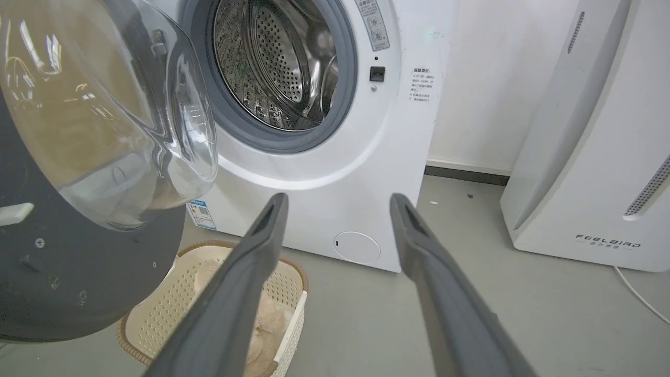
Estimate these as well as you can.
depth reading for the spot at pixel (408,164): 45.1cm
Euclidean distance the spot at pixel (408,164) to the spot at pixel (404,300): 34.4cm
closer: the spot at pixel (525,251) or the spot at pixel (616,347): The spot at pixel (616,347)
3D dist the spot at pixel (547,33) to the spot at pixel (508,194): 44.3cm
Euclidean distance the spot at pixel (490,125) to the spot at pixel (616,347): 63.7cm
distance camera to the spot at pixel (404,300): 60.3cm
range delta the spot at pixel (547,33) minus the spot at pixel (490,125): -18.0cm
